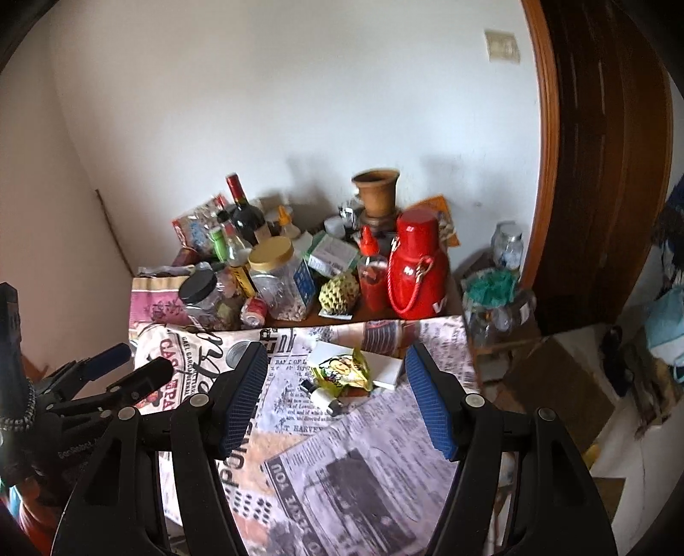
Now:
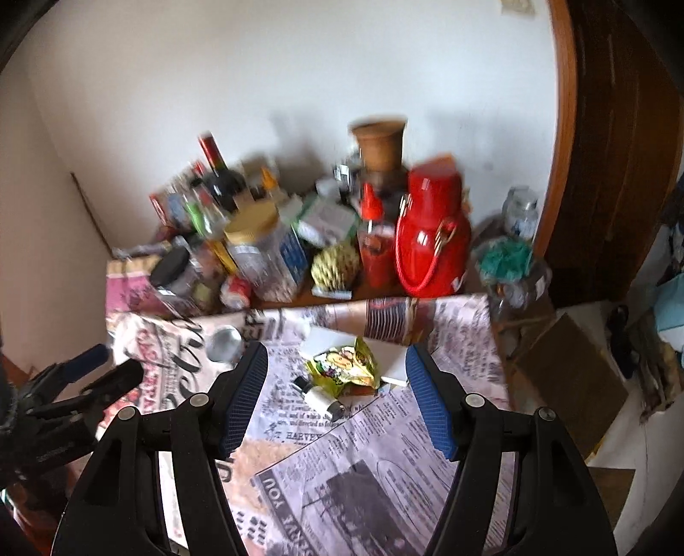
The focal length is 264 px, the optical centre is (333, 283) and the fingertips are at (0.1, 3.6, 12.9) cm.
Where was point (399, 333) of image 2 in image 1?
[390, 348]
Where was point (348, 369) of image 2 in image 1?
[346, 374]
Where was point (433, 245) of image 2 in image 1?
[415, 276]
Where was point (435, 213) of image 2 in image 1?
[418, 249]
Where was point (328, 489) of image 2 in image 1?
[327, 473]
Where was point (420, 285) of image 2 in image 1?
[405, 308]
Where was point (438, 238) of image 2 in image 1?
[419, 270]
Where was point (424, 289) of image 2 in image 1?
[409, 311]
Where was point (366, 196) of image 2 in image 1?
[365, 236]
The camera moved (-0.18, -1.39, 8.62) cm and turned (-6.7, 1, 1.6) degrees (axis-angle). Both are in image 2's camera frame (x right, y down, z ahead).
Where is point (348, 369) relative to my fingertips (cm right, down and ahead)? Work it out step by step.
Match in image 1: (346, 374)
Lens distortion: small
Corrected for the turn = (346, 374) rotated by (6.7, -1, -1.6) degrees = (343, 340)
Shift in y = 340 - 369 = -29 px
Pixels from centre = 340 - 283 = 57 px
Depth = (focal length · move down - pixels from centre · move ahead) / shift = (264 · (-1.39) - 57 · 8.62) / (-29) = (-366.96 - 491.34) / (-29) = -858.3 / (-29) = 29.6 cm
Right of the camera ≈ 1.7 cm
Down from the camera ≈ 10.1 cm
Offset = (right, down, depth) - fingertips = (1.7, 10.1, 29.6) - (0.1, 3.6, 12.9) = (1.6, 6.5, 16.7) cm
Would the fingertips close on that exact spot? no
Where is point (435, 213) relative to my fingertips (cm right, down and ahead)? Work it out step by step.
Match in image 1: (418, 249)
Lens distortion: too large to triangulate
Estimated depth ≈ 27.6 cm
Right of the camera ≈ 11.6 cm
Down from the camera ≈ -7.9 cm
Offset = (right, down, depth) - fingertips = (11.6, -7.9, 27.6) - (0.1, 3.6, 12.9) = (11.5, -11.5, 14.7) cm
Would the fingertips close on that exact spot? no
